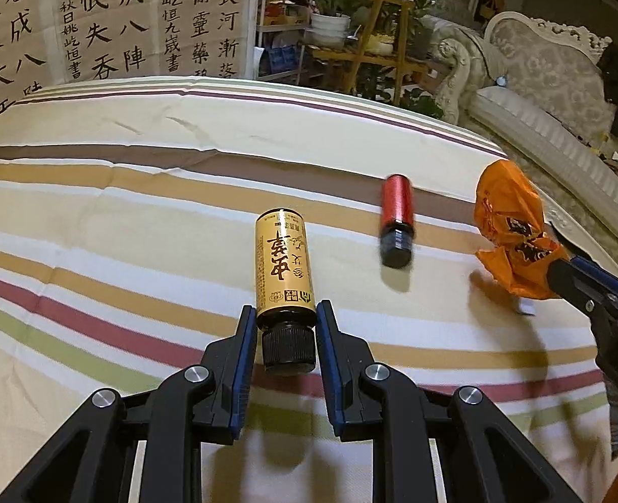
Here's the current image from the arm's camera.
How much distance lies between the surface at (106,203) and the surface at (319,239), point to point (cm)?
about 15.1 centimetres

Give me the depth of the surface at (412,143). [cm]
about 30.1 centimetres

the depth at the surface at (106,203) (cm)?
about 18.3 centimetres

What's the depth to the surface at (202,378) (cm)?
about 7.4 centimetres

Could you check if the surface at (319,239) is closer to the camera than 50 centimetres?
yes

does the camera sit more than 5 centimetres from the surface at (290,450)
yes

